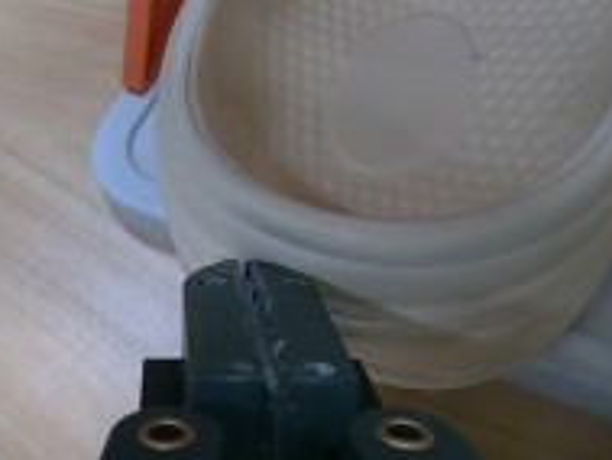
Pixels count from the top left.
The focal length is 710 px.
**I'd like the distance from the camera to the cream rubber clog at <406, 92>.**
Around 0.105 metres.

**Please compare point <503, 212> and point <30, 306> and say which is nearer to the camera.**
Point <503, 212>.

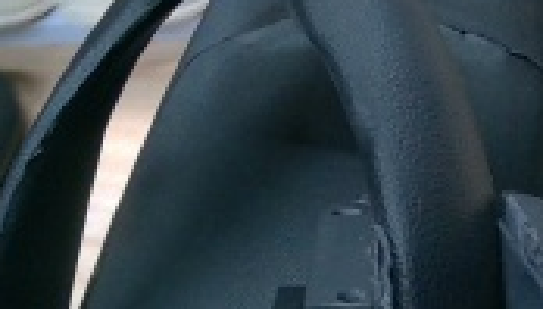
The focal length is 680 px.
**I'd like the distance from the camera to point <516, 157>.**
Around 0.133 metres.

**Please compare point <45, 14> and the side strap at <382, 42> and say which is nearer to the camera.**
The side strap at <382, 42>.

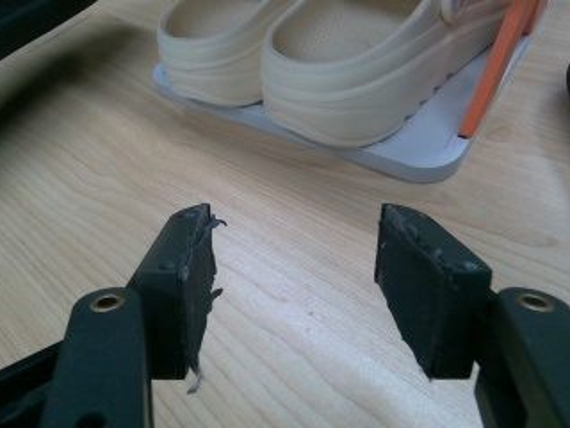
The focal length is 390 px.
**I'd like the distance from the camera to point <97, 36>.**
Around 0.389 metres.

**Please compare point <414, 284> and point <483, 152> and say which is nearer to the camera.**
Point <414, 284>.

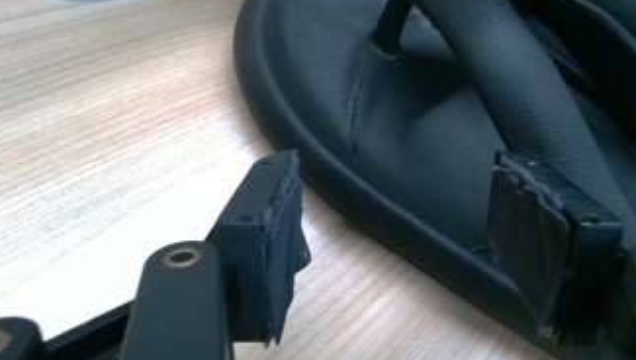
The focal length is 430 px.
**I'd like the distance from the camera to the footbed at <409, 128>.**
Around 0.164 metres.

**Please compare point <586, 145> and point <325, 83> and say which is nearer to the camera.**
Point <586, 145>.

